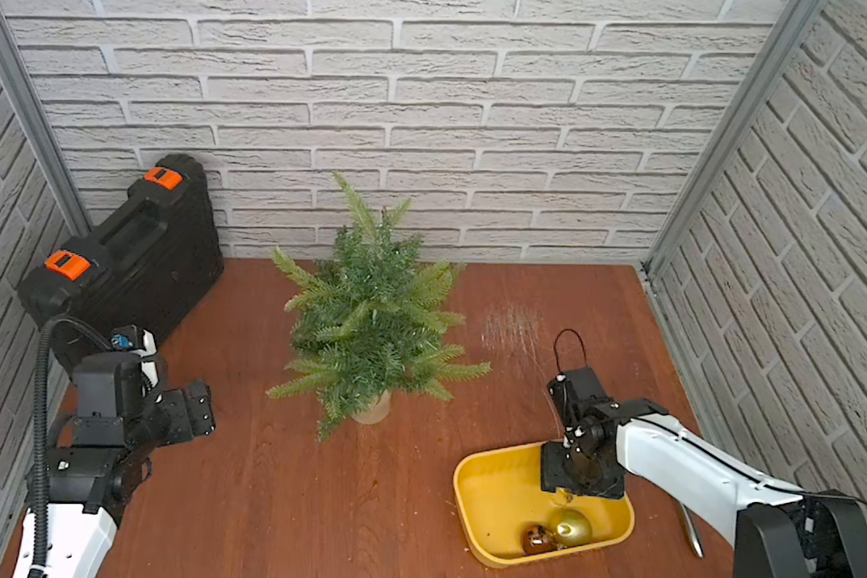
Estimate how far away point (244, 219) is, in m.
1.197
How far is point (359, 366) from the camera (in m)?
0.794
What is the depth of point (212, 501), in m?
0.909
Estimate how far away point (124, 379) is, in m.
0.579
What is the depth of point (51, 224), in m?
1.094
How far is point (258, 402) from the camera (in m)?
1.018
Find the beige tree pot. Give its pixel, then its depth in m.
(379, 408), 0.967 m
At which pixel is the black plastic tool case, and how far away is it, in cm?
(157, 253), 95.5 cm
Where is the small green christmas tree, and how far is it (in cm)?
(370, 324), 84.1 cm
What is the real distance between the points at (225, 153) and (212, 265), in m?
0.212
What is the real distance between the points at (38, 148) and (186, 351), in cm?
43.6
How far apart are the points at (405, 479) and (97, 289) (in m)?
0.553
